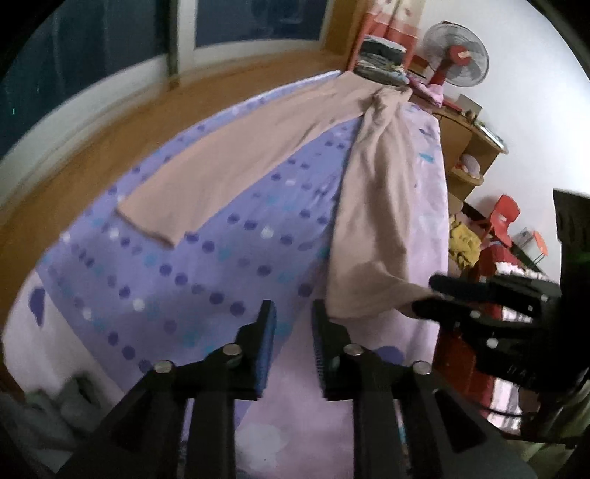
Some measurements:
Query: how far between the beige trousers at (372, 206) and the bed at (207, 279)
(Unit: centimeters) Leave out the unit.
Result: 21.1
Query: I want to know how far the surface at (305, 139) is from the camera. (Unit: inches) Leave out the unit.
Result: 13.0
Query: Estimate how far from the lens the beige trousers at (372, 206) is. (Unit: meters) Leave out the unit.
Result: 0.271
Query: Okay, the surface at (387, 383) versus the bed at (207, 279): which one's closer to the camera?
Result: surface at (387, 383)
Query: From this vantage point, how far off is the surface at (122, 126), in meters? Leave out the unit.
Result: 0.183
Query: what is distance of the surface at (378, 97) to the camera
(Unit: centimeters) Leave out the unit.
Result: 44.2
